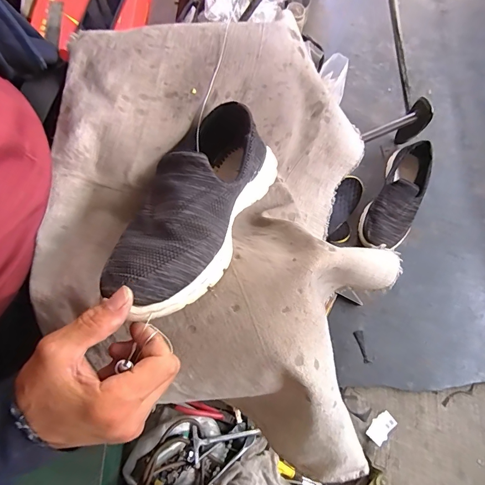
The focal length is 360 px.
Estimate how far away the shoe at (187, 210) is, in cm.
34.0
